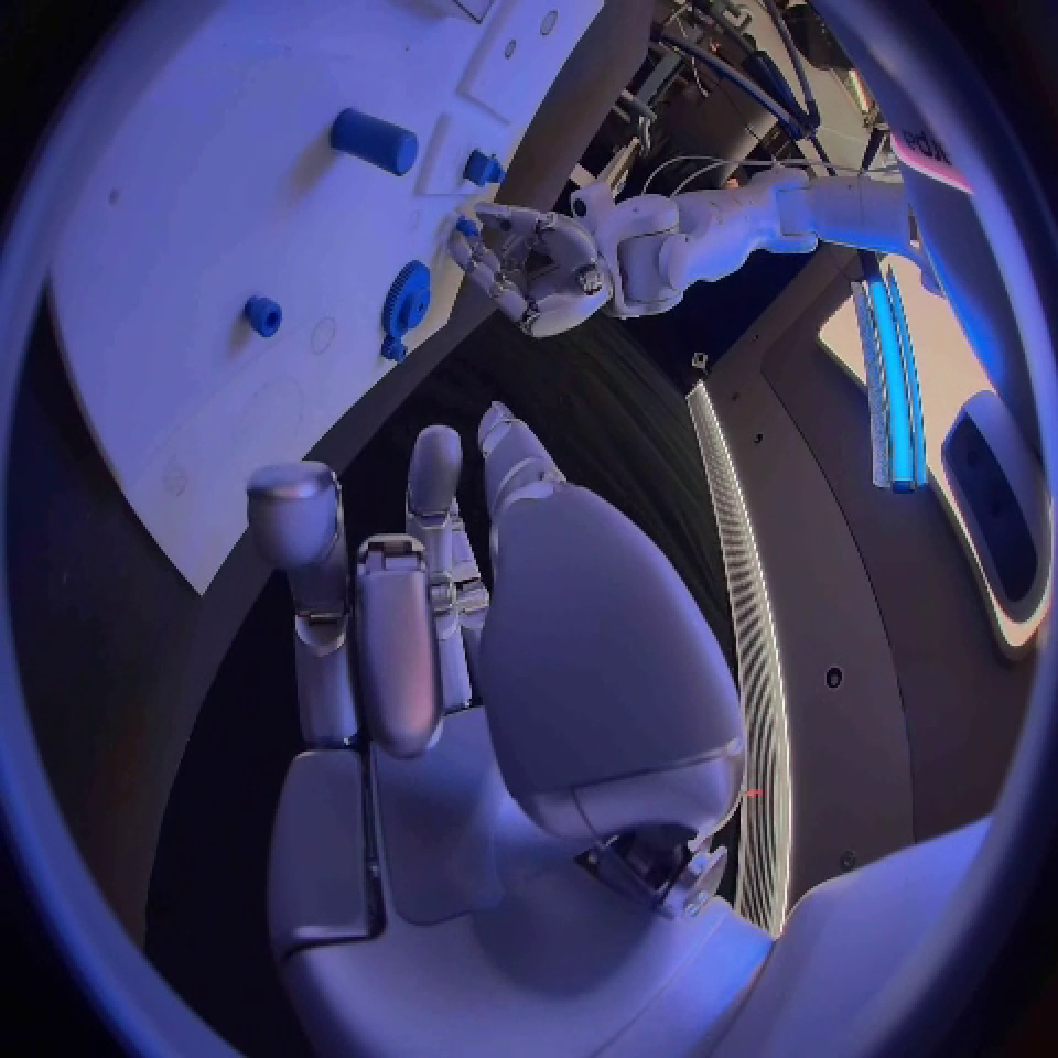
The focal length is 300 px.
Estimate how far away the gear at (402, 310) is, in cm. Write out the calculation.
Real span ≈ 7.5 cm
Opposite edges: (382, 352), (424, 267)
Span in the image = √((424 - 382)² + (352 - 267)²) = 95 px
Distance from the camera = focal length · real span / span in the image = 300 · 7.5 / 95 = 23.7 cm
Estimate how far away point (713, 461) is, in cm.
241.2
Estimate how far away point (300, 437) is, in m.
0.19
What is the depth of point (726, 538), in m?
2.09
